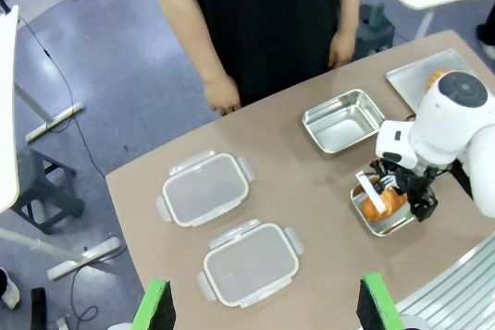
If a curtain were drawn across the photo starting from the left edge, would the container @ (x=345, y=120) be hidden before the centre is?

no

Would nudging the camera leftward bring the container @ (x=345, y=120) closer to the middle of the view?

no

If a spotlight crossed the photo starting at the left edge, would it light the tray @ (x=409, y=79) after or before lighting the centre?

after

